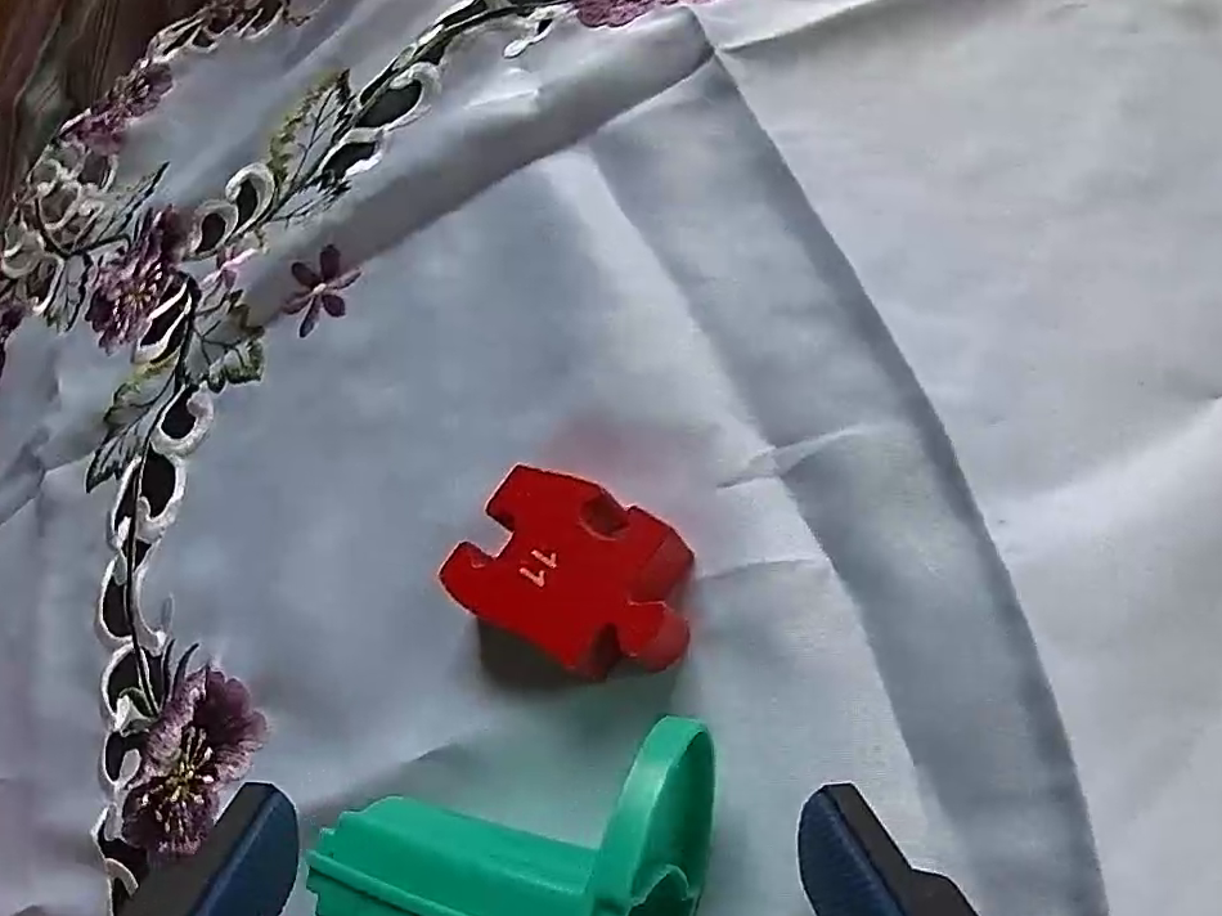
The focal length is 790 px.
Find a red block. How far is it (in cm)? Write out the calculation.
Location: (580, 578)
Edges: (509, 535), (688, 635)
Apparent size = √((688 - 509)² + (635 - 535)²) = 205 px
Physical size ≈ 3.9 cm
Depth = focal length · physical size / apparent size = 790 · 3.9 / 205 = 15.0 cm
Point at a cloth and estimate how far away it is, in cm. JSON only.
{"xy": [917, 143], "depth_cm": 14.8}
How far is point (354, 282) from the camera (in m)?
0.216
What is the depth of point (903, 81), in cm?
15.3
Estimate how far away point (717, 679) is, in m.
0.140
